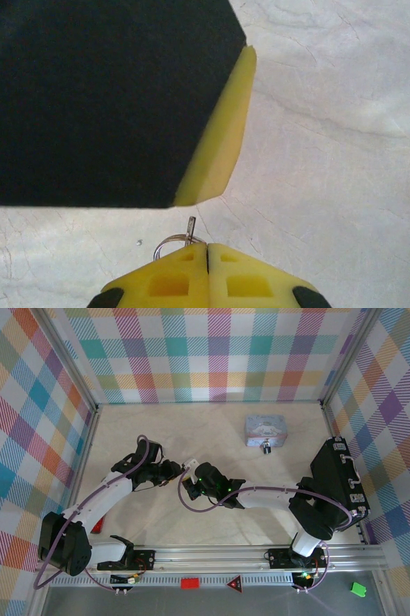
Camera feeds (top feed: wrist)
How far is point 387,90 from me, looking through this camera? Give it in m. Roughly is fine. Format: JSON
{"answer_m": 0.25}
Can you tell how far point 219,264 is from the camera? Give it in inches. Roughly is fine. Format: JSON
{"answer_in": 3}
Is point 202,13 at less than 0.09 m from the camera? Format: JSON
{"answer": true}
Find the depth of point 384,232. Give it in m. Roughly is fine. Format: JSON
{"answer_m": 0.19}
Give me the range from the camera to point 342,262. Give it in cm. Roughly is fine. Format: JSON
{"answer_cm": 19}
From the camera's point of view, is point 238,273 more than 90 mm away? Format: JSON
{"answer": false}
